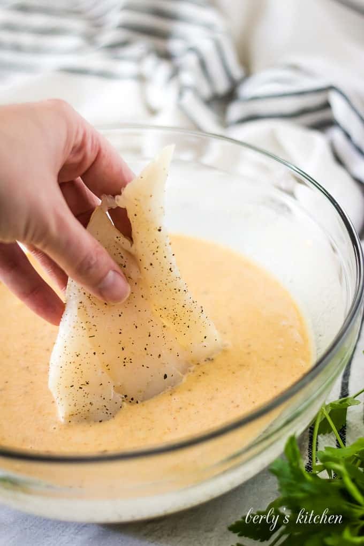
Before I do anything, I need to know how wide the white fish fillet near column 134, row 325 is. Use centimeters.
7.9 centimeters
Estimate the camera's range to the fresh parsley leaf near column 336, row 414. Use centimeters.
52.6 centimeters
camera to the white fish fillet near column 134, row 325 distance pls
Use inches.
20.3 inches
